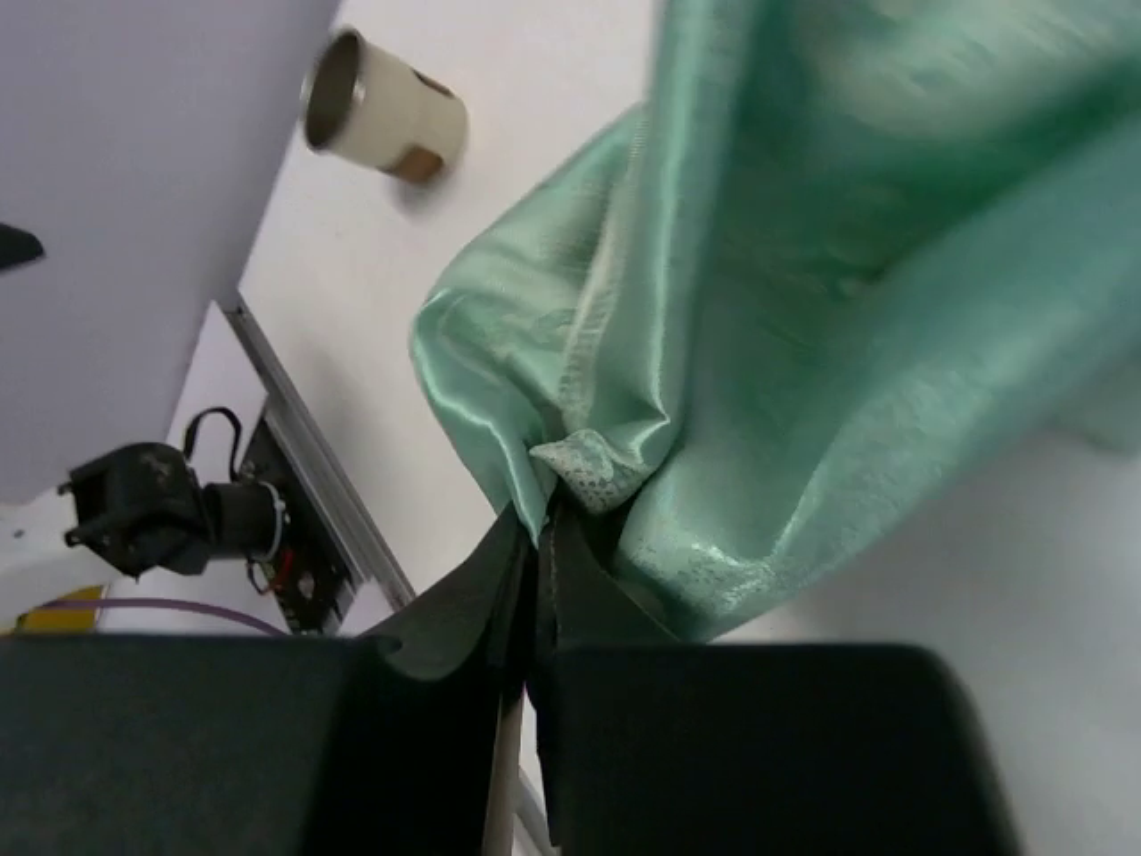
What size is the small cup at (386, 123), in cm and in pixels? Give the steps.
Actual size ~ 10.6 cm
Edge pixels: (311, 76), (452, 164)
Size in the image = sqrt((452 - 311)**2 + (164 - 76)**2) = 166 px
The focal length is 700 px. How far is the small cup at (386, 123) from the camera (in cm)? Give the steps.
Depth = focal length * actual size / size in the image = 700 * 10.6 / 166 = 44.7 cm
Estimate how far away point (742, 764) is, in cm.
3.0
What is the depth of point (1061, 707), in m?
0.22
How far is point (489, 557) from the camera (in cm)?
10.8
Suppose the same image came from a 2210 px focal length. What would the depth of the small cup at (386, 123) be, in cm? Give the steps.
Depth = focal length * actual size / size in the image = 2210 * 10.6 / 166 = 141.1 cm
